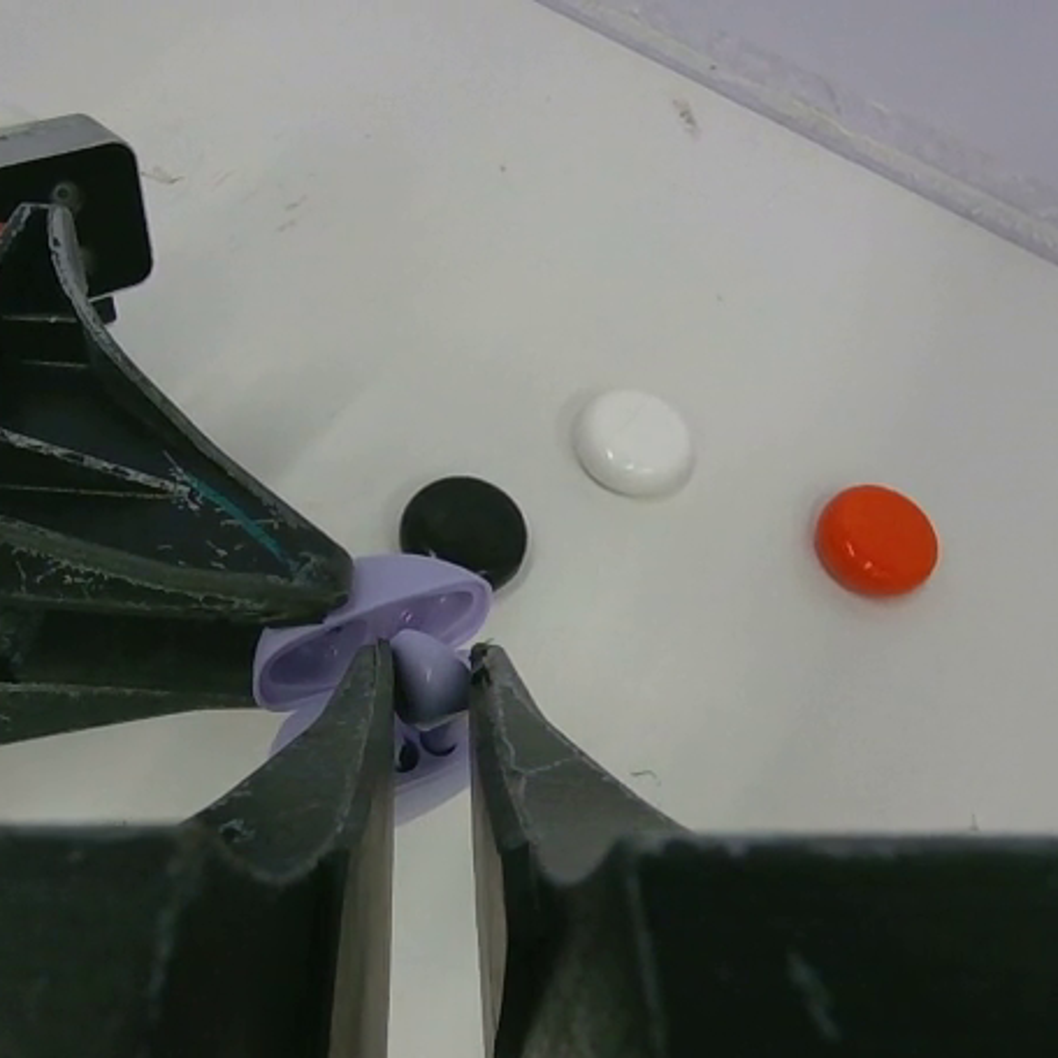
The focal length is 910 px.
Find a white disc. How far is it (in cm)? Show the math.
Location: (634, 437)
Edge pixels: (574, 444), (692, 444)
Apparent size = 692 - 574 = 118 px
True size ≈ 4.9 cm
Distance = focal length × true size / apparent size = 910 × 4.9 / 118 = 37.8 cm
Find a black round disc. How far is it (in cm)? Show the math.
Location: (465, 530)
Edge pixels: (410, 500), (525, 551)
Apparent size = √((525 - 410)² + (551 - 500)²) = 126 px
True size ≈ 4.7 cm
Distance = focal length × true size / apparent size = 910 × 4.7 / 126 = 33.9 cm
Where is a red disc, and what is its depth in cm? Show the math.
Location: (875, 539)
Edge pixels: (831, 498), (919, 586)
Apparent size = √((919 - 831)² + (586 - 498)²) = 124 px
True size ≈ 4.9 cm
Distance = focal length × true size / apparent size = 910 × 4.9 / 124 = 36.0 cm
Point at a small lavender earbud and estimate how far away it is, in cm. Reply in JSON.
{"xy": [444, 678], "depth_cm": 14.4}
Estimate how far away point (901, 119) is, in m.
0.491
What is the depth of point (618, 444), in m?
0.374
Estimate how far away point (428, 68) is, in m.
0.502
